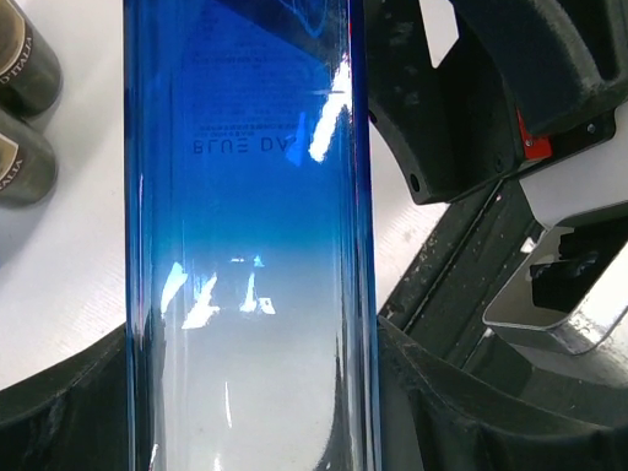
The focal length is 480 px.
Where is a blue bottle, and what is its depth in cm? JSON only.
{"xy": [252, 310], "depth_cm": 11.6}
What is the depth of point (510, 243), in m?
0.463
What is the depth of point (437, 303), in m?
0.455
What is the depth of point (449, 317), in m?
0.455
